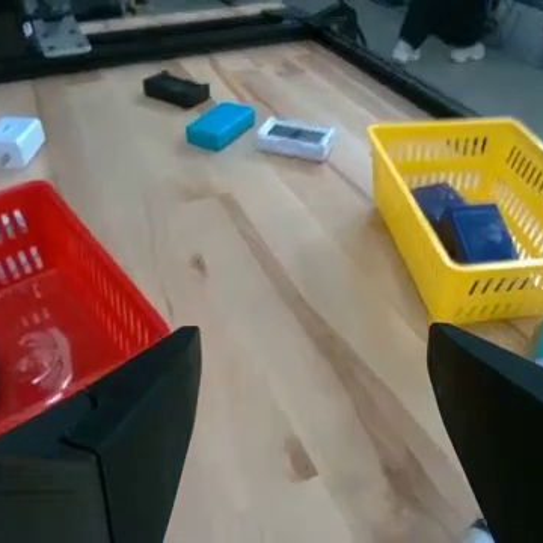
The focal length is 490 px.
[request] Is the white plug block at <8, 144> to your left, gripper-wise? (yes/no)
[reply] Yes
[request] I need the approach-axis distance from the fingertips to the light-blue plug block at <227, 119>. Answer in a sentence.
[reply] Measured along the approach axis, the fingertips are short of the light-blue plug block at <227, 119> by 360 mm.
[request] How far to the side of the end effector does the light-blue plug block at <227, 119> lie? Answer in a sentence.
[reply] The lateral shift required before the jaws line up with the light-blue plug block at <227, 119> is 58 mm left.
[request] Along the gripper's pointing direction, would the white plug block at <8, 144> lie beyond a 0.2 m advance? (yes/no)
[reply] Yes
